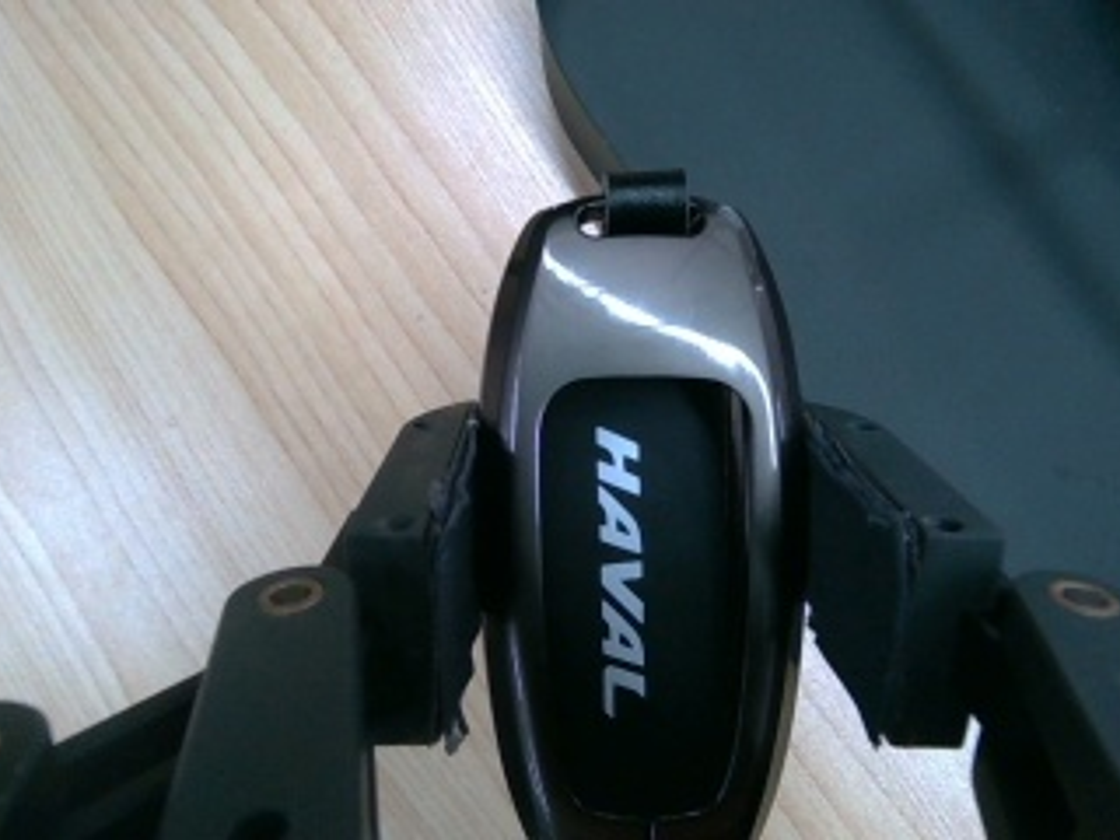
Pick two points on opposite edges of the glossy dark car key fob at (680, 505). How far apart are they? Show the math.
True span: about 3.6 cm
Opposite edges: (488, 505), (789, 505)
Apparent span = 789 - 488 = 301 px
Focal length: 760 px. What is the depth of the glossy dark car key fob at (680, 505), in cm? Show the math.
Depth = focal length * true span / apparent span = 760 * 3.6 / 301 = 9.1 cm
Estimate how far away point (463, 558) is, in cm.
8.4
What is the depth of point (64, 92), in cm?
21.2
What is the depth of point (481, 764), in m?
0.19
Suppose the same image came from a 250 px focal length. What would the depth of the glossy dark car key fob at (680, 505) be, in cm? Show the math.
Depth = focal length * true span / apparent span = 250 * 3.6 / 301 = 3.0 cm
